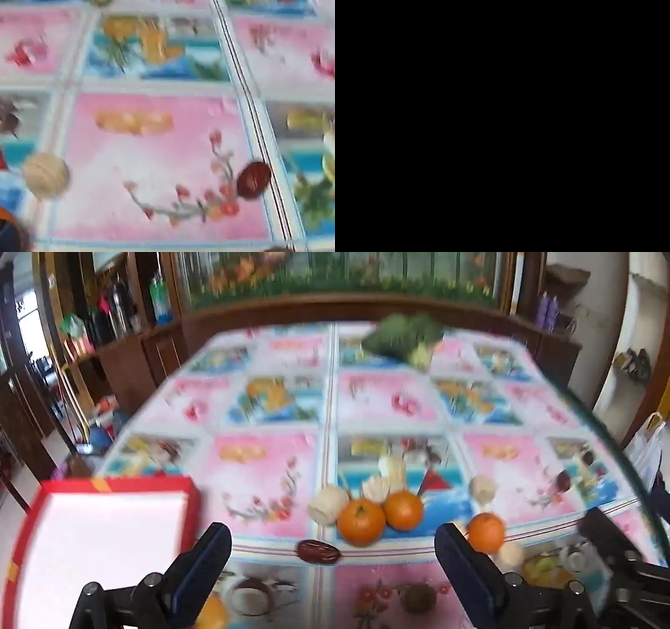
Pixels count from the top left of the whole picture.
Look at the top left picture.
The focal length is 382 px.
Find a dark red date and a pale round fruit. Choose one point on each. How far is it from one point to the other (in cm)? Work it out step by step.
Dark red date: at (253, 180), depth ≈ 21.7 cm
Pale round fruit: at (44, 176), depth ≈ 20.1 cm
Difference across the image ≈ 11.8 cm
Depth difference = 21.7 - 20.1 = 1.6 cm
Distance = √(difference across the image² + depth difference²) = √(11.8² + 1.6²) = 11.9 cm
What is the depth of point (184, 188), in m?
0.226
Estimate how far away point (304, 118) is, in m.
0.287
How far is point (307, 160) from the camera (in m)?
0.252
